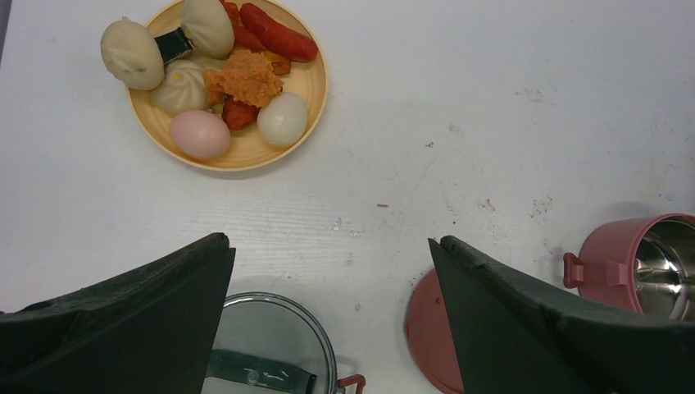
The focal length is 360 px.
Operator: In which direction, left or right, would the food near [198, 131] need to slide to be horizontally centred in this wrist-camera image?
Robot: right
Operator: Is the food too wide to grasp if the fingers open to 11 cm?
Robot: No
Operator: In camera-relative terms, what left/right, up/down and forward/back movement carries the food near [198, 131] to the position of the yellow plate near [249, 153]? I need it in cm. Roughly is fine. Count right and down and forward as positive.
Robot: 4, 2, 4
